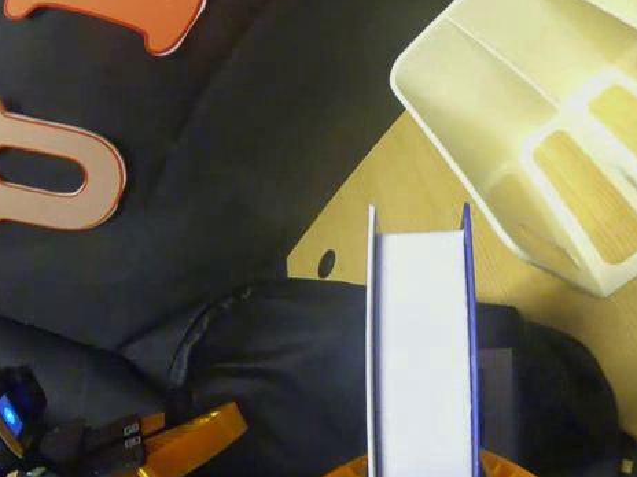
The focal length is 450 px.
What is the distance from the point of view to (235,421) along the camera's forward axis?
11.82 inches

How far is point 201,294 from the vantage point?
1.01 m

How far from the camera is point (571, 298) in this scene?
32.3 cm

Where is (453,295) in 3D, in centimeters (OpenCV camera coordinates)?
(4.1, 2.0, 12.9)

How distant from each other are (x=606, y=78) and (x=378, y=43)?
34.0cm

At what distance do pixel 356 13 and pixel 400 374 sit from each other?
0.57m

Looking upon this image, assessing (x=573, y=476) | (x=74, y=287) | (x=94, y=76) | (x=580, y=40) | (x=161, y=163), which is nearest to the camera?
(x=573, y=476)

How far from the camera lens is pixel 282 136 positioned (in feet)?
2.30

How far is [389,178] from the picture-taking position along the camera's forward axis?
670 millimetres

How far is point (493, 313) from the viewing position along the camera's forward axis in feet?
1.15

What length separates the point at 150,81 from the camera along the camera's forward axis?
1.838 ft

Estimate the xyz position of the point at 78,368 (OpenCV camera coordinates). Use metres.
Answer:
(-0.571, 0.309, 0.863)

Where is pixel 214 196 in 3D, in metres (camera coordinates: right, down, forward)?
(-0.188, -0.087, 0.773)

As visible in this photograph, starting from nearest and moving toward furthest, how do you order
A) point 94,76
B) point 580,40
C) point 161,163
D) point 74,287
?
point 580,40, point 94,76, point 161,163, point 74,287

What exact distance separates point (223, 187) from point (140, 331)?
56.1cm

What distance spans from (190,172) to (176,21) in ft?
0.98

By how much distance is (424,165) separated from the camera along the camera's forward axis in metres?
0.59

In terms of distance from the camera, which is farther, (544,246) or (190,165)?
(190,165)

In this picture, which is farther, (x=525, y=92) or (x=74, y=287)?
(x=74, y=287)

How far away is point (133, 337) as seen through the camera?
1065mm

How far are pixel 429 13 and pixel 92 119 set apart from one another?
0.52 m

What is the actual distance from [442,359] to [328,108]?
61.7 cm

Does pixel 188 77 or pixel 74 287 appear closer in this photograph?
pixel 188 77
